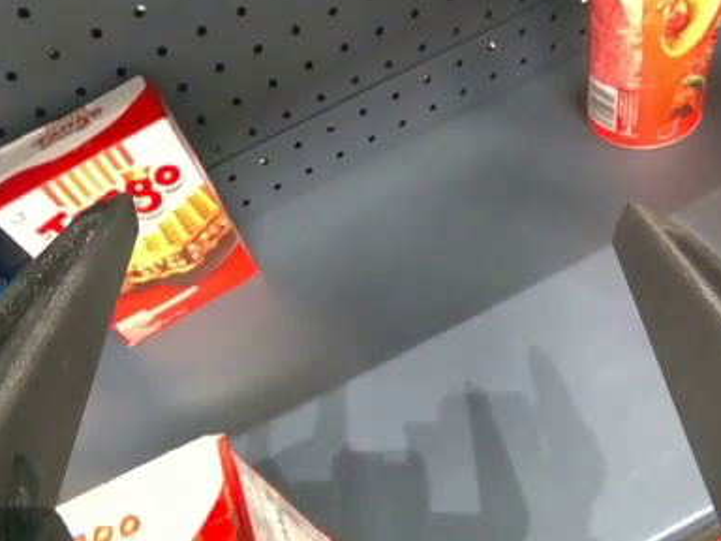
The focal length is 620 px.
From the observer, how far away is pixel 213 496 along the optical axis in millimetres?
153

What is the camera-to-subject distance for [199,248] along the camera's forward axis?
1.112 feet

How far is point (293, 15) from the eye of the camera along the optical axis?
330 millimetres

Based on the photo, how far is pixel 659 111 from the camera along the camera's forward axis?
364mm

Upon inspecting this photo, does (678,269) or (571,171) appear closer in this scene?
(678,269)

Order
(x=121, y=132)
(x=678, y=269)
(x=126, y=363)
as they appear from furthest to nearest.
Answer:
(x=126, y=363), (x=121, y=132), (x=678, y=269)

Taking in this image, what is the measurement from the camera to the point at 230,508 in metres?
0.152

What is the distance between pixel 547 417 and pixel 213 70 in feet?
0.807

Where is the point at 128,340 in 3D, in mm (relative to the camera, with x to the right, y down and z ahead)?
(-137, 42, 365)

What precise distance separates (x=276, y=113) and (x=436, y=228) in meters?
0.119

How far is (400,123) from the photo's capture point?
0.414 metres

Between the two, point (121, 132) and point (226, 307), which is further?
point (226, 307)

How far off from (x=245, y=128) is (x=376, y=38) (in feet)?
0.306

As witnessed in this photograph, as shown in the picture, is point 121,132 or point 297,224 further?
point 297,224

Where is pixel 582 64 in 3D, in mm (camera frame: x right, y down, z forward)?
(160, -147, 449)

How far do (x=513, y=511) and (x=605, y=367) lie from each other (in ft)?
0.281

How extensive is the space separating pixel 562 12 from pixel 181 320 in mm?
321

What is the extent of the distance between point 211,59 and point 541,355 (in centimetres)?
23.1

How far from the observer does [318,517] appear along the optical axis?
0.960 ft

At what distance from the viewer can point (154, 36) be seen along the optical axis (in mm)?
303

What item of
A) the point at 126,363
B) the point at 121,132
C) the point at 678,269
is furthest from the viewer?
the point at 126,363

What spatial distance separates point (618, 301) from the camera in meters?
0.332

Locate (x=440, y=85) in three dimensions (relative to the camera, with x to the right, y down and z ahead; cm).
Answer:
(5.3, -12.1, 40.7)
